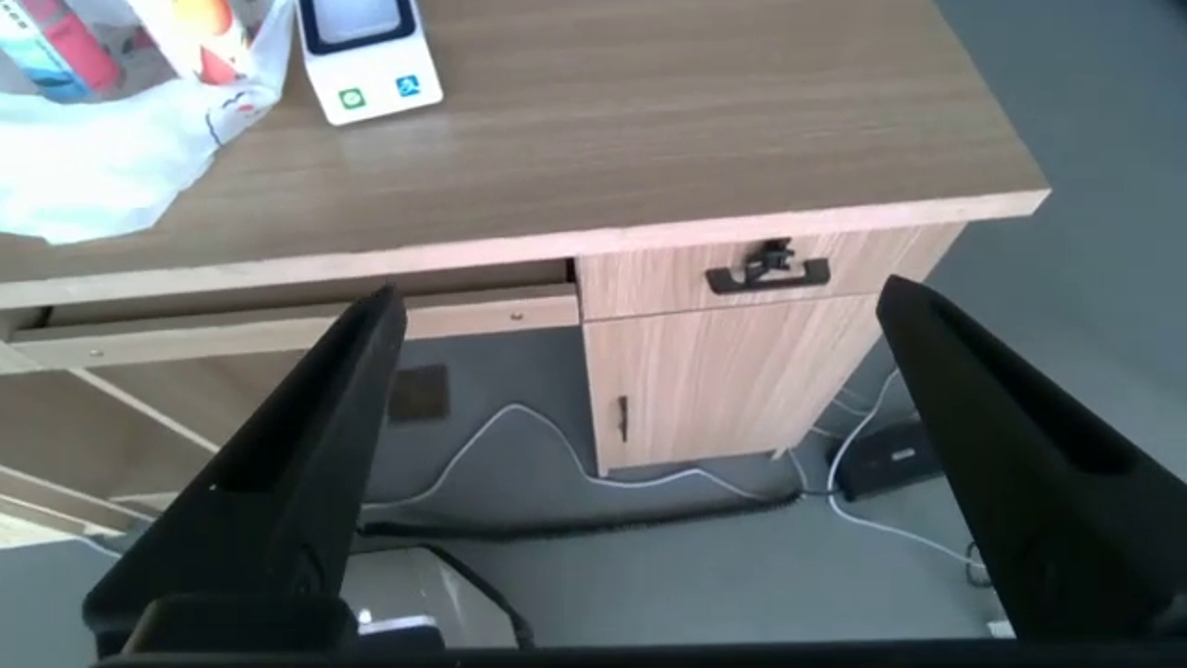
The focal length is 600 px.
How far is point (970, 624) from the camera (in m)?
0.963
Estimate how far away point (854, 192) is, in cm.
44.7
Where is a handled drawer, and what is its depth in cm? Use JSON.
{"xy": [766, 269], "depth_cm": 50.1}
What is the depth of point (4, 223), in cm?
41.9
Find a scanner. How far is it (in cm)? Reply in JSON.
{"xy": [371, 56], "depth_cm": 45.0}
